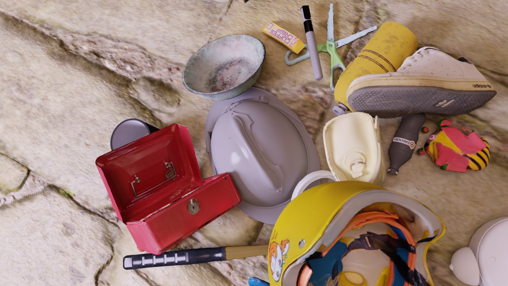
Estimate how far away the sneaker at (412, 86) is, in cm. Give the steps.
Edge pixels: (345, 94), (493, 88)
Physical size parallel to the image plane ≈ 22.0 cm
Size in pixels = √((493 − 345)² + (94 − 88)²) = 148 px
Focal length ≈ 360 px
Depth = focal length × physical size / size in pixels = 360 × 22.0 / 148 = 53.5 cm
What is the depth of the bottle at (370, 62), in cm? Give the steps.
Edge pixels: (409, 29), (332, 109)
Physical size parallel to the image plane ≈ 18.3 cm
Size in pixels = √((409 − 332)² + (109 − 29)²) = 111 px
Depth = focal length × physical size / size in pixels = 360 × 18.3 / 111 = 59.4 cm
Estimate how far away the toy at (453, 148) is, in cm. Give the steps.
Edge pixels: (432, 133), (485, 167)
Physical size parallel to the image plane ≈ 9.7 cm
Size in pixels = √((485 − 432)² + (167 − 133)²) = 63 px
Depth = focal length × physical size / size in pixels = 360 × 9.7 / 63 = 55.4 cm
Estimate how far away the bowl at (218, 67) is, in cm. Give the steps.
Edge pixels: (183, 69), (261, 69)
Physical size parallel to the image plane ≈ 14.0 cm
Size in pixels = 261 − 183 = 78 px
Depth = focal length × physical size / size in pixels = 360 × 14.0 / 78 = 64.6 cm
